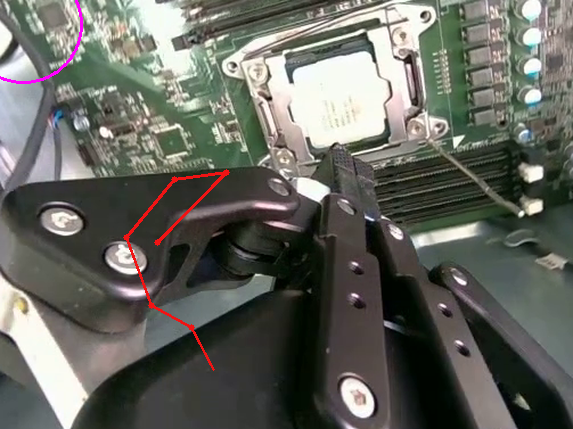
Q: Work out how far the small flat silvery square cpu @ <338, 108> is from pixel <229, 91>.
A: Around 2 in
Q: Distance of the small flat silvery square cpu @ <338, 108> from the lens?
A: Around 9 in
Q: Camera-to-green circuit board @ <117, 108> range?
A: Around 9 in
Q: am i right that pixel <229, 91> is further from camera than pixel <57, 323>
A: Yep
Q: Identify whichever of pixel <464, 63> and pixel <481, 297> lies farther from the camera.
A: Pixel <464, 63>
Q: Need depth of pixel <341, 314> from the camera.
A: Around 3 in
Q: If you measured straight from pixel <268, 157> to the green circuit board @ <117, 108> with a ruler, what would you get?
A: Around 3 in
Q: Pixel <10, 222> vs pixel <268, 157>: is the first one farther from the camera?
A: Nope
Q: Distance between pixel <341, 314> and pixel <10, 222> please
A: Around 2 in
